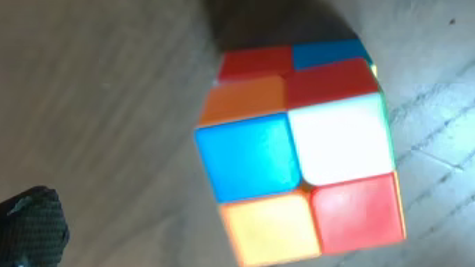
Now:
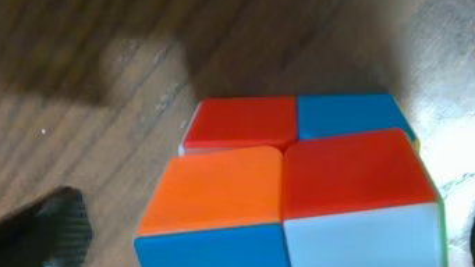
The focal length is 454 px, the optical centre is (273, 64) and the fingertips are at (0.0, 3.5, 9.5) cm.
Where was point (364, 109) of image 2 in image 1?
[337, 50]
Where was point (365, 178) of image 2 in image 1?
[337, 84]
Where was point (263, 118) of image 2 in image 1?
[270, 60]
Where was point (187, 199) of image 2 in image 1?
[226, 109]
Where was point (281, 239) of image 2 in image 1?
[286, 122]
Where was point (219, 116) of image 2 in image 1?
[240, 60]
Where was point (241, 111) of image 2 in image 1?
[254, 57]
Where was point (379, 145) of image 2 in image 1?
[346, 66]
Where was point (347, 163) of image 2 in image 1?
[326, 80]
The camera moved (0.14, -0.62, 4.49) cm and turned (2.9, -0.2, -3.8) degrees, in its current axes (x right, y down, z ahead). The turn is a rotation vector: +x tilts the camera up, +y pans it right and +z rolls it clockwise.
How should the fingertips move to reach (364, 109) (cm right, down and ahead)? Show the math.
In image 1: (337, 50)
Lens distortion: small
Without the rotation = (337, 50) rotated by (-2.9, 0.2, 3.8) degrees = (339, 77)
Disparity in y = 77 - 109 = -32 px
Pixels from centre = 77 - 64 = 13 px
Depth = (focal length * move down - pixels from centre * move ahead) / disparity = (454 * (-0.62) - 13 * 4.49) / (-32) = (-281.48 - 58.37) / (-32) = -339.85 / (-32) = 10.6 cm
Right of the camera = (x - centre x) * depth / focal length = (364 - 273) * 10.6 / 454 = 2.1 cm
Down from the camera = (y - centre y) * depth / focal length = (109 - 64) * 10.6 / 454 = 1.1 cm
From the fingertips = (right, down, depth) - fingertips = (2.1, 1.1, 10.6) - (0.0, 3.5, 9.5) = (2.1, -2.4, 1.1) cm
Between the fingers? no
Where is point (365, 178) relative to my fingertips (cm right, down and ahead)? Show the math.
In image 1: (337, 84)
Lens distortion: small
Without the rotation = (337, 84) rotated by (-2.9, 0.2, 3.8) degrees = (337, 111)
Disparity in y = 111 - 178 = -67 px
Pixels from centre = 111 - 64 = 47 px
Depth = (focal length * move down - pixels from centre * move ahead) / disparity = (454 * (-0.62) - 47 * 4.49) / (-67) = (-281.48 - 211.03) / (-67) = -492.51 / (-67) = 7.4 cm
Right of the camera = (x - centre x) * depth / focal length = (365 - 273) * 7.4 / 454 = 1.5 cm
Down from the camera = (y - centre y) * depth / focal length = (178 - 64) * 7.4 / 454 = 1.9 cm
From the fingertips = (right, down, depth) - fingertips = (1.5, 1.9, 7.4) - (0.0, 3.5, 9.5) = (1.5, -1.6, -2.1) cm
Between the fingers? no
